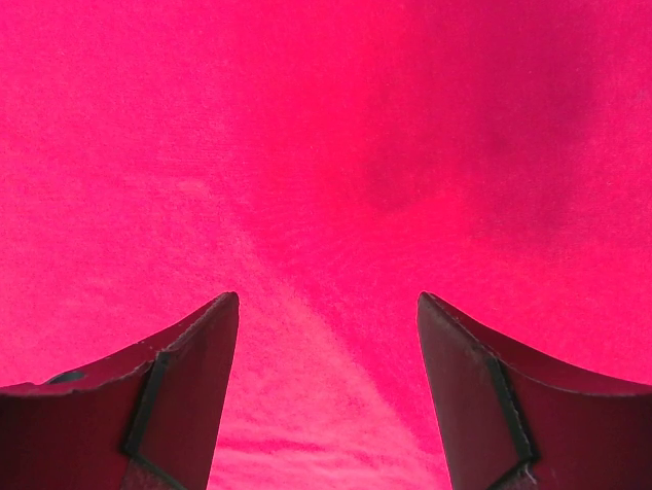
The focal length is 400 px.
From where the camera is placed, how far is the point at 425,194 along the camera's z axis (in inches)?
6.54

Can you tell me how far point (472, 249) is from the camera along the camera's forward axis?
169 mm

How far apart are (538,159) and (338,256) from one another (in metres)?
0.092

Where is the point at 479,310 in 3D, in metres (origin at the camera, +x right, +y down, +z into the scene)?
(0.069, 0.029, 0.179)

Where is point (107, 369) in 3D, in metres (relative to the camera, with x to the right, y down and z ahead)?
(-0.044, 0.025, 0.080)

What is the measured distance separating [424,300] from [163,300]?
161 millimetres

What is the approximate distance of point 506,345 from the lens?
9.2 centimetres

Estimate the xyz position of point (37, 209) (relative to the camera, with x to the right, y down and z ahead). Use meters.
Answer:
(-0.169, -0.021, 0.235)

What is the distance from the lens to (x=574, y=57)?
0.134m

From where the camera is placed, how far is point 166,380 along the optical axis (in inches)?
3.32

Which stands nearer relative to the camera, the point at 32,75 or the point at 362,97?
the point at 362,97

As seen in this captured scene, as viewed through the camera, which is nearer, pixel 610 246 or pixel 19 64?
pixel 610 246

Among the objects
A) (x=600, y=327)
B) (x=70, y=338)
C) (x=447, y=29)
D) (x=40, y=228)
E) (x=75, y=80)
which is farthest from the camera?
(x=70, y=338)

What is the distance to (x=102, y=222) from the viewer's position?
22.5cm

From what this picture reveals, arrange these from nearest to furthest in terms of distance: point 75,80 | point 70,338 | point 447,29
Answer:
point 447,29
point 75,80
point 70,338

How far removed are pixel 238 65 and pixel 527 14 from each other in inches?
4.32

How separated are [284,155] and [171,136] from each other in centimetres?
5.8

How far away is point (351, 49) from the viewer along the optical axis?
15.4 cm

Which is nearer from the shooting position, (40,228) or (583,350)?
(583,350)

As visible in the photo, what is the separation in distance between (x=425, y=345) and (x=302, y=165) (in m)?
0.092

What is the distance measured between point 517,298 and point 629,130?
7.5 centimetres

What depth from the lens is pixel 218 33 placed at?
166 mm

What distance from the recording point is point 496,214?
0.528ft
